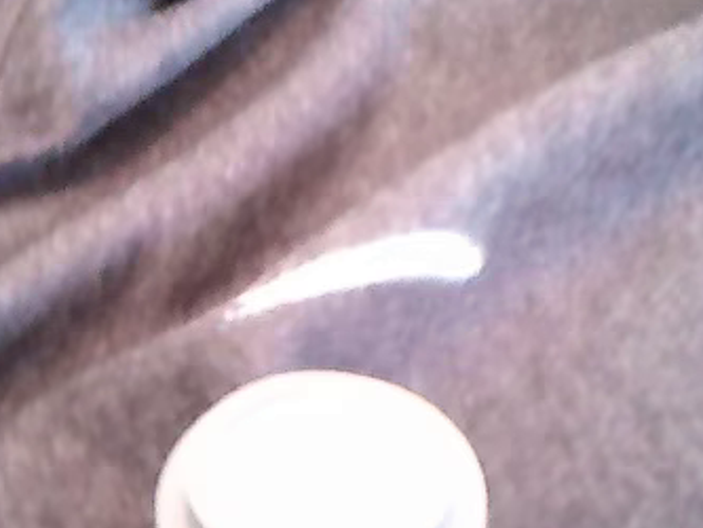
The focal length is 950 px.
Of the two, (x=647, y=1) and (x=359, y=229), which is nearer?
(x=359, y=229)

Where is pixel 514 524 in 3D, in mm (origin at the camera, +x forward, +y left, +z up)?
(150, -25, -41)

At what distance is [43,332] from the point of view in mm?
156

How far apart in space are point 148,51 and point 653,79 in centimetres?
10.9

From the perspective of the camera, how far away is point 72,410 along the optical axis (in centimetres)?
14.6

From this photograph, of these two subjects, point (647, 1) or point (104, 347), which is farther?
point (647, 1)

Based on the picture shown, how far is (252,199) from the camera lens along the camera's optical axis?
187mm

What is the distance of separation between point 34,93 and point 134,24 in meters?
0.031

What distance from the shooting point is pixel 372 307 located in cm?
17.0

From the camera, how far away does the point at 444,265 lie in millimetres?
178

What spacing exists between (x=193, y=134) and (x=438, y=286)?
0.214 ft

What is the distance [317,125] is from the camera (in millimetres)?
205

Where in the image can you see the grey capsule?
(321,505)

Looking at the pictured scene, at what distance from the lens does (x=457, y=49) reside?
9.48 inches

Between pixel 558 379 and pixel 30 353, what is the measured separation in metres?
0.092

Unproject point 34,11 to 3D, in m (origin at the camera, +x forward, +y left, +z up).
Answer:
(0.191, 0.064, 0.051)

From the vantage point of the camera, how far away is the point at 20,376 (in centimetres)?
15.3
